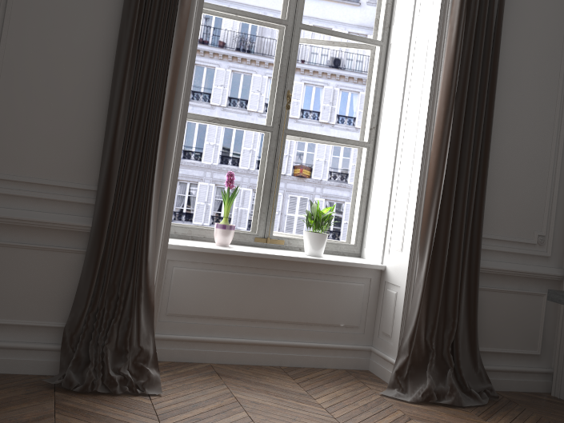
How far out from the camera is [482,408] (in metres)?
4.16

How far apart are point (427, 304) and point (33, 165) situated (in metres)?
2.38

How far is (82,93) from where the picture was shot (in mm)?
3727

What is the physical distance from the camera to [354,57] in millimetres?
7792

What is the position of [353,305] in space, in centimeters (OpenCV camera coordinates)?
(47, 61, 467)

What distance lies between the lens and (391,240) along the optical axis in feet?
15.2

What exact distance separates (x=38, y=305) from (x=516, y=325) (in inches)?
115

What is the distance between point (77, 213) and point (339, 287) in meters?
1.75

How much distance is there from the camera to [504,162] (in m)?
4.54

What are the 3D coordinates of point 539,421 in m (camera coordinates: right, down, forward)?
(1.45, 1.18, 4.05)

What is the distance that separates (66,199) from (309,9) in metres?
4.75

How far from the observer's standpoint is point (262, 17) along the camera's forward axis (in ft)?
15.3

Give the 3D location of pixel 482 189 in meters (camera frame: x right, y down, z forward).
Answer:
(1.25, -0.13, 4.35)

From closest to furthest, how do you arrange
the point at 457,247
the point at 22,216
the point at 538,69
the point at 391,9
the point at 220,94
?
the point at 22,216 → the point at 457,247 → the point at 538,69 → the point at 391,9 → the point at 220,94

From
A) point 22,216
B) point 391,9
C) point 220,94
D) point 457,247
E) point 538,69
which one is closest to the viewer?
point 22,216

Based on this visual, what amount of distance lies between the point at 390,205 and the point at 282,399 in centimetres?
152

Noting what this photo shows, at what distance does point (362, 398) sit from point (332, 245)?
1.20 m

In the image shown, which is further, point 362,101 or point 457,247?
point 362,101

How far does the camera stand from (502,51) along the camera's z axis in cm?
449

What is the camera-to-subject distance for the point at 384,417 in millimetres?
3762

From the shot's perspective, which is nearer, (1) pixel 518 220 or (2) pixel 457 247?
(2) pixel 457 247

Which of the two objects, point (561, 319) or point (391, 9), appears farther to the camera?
point (391, 9)

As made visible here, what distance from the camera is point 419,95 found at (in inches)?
176
